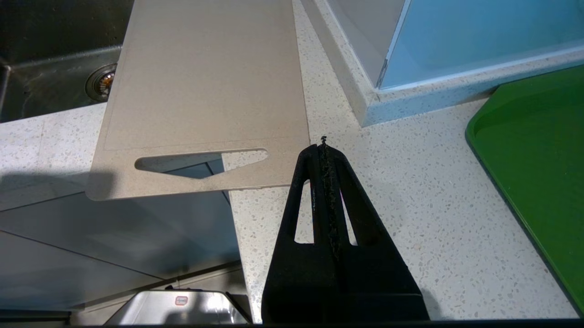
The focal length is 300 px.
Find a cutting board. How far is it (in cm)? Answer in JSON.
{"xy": [207, 94], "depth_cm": 37.1}
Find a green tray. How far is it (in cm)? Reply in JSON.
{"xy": [526, 126], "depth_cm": 35.1}
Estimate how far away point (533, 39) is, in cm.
30.8
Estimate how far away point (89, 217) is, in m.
0.424
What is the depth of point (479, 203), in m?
0.310
